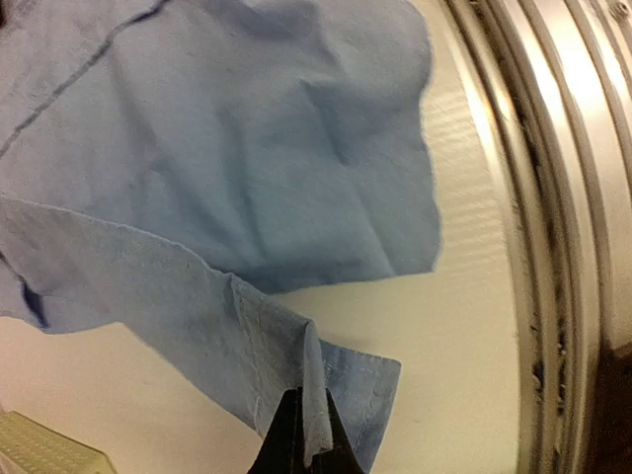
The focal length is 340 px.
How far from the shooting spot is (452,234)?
0.158 meters

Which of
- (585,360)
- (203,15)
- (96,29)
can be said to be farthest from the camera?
(96,29)

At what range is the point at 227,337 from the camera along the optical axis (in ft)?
0.611

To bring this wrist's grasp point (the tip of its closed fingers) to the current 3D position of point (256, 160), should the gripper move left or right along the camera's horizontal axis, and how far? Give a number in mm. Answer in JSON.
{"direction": "left", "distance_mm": 26}

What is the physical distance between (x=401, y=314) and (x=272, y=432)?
0.116 meters

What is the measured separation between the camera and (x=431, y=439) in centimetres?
17.2

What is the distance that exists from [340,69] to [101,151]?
0.577 ft

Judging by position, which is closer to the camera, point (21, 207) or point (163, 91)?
point (163, 91)

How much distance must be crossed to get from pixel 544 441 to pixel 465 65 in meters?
0.234

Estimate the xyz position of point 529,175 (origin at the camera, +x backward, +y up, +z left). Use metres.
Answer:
(-0.141, 0.028, -0.111)

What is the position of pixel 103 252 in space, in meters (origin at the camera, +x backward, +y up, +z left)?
(-0.205, -0.015, 0.142)

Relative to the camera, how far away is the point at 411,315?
168 millimetres

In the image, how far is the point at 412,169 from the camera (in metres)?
0.159

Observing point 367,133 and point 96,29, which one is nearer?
point 367,133

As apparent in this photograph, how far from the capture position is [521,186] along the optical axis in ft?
0.472

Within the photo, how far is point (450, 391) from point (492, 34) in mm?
198

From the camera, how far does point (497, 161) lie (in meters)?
0.147

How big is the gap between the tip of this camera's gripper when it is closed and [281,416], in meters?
0.019

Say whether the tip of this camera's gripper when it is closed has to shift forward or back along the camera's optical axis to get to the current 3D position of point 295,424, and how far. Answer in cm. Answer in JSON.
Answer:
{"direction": "back", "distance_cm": 2.0}

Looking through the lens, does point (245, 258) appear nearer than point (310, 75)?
No

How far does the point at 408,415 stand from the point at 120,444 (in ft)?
0.920

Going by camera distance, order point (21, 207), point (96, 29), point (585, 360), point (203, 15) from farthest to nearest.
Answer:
point (21, 207) → point (96, 29) → point (203, 15) → point (585, 360)

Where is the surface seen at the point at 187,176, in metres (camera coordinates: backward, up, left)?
(-0.185, 0.032, 0.069)

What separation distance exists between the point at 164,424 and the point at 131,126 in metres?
0.231

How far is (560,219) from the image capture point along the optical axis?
5.37 inches

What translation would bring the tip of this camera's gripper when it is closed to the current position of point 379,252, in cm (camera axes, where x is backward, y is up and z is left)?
(-7.4, 4.2, -3.7)

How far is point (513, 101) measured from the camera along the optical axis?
13.9 cm
